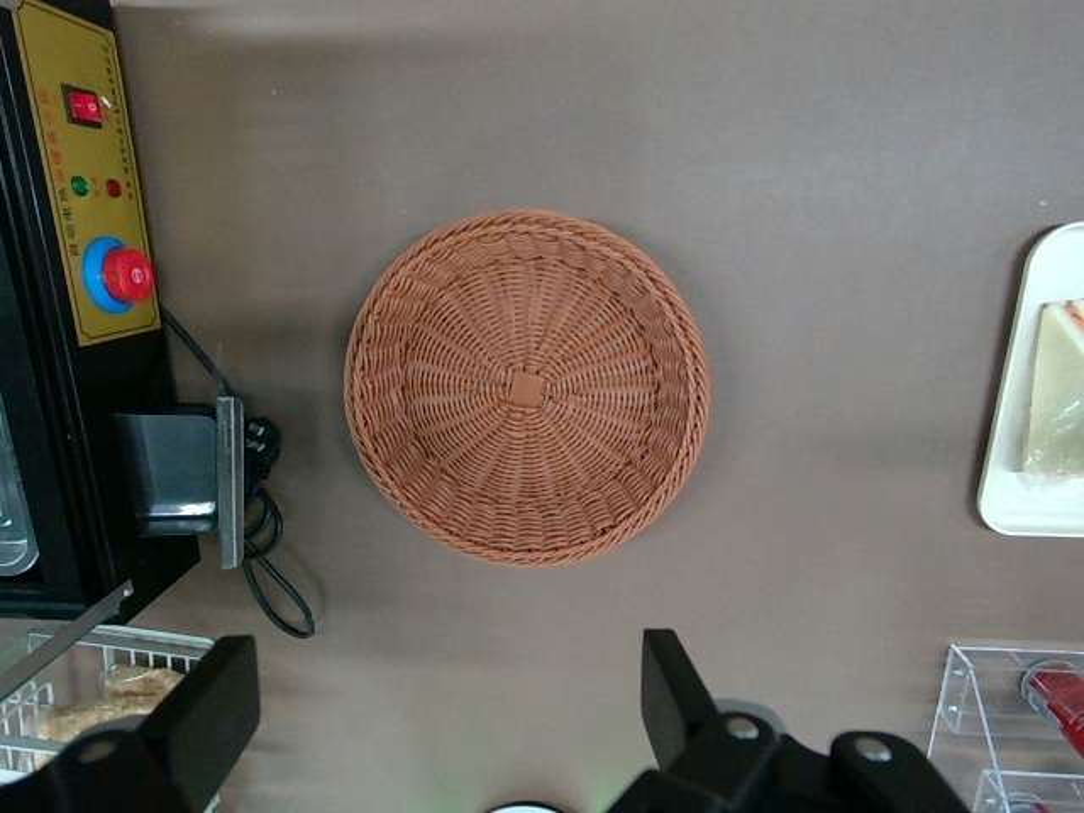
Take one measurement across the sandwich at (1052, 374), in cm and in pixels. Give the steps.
True span ≈ 15.1 cm
Endpoints: (1052, 304), (1052, 476)
Span in the image = 476 - 304 = 172 px
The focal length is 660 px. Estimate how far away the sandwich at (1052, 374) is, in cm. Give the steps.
Depth = focal length × true span / span in the image = 660 × 15.1 / 172 = 57.9 cm
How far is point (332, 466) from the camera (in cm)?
61.6
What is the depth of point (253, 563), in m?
0.65
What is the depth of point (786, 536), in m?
0.60
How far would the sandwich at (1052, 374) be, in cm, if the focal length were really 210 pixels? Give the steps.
Depth = focal length × true span / span in the image = 210 × 15.1 / 172 = 18.4 cm
